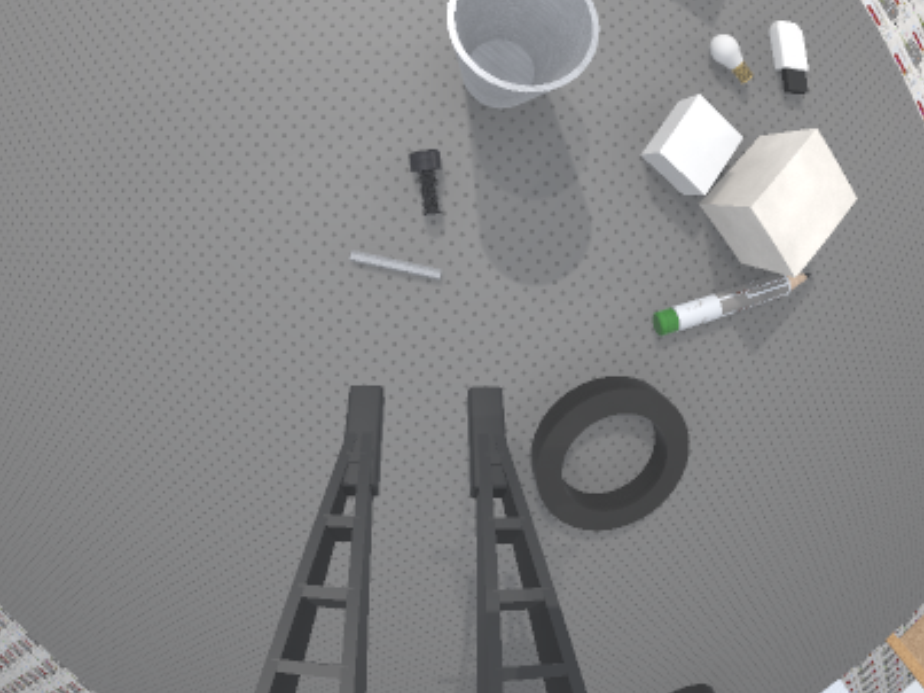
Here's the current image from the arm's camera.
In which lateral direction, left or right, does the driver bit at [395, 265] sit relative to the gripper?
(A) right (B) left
B

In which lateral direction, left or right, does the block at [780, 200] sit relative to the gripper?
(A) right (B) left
A

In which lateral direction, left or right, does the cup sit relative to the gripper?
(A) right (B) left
A

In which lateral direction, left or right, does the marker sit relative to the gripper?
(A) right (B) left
A

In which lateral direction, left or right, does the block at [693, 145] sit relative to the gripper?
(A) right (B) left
A

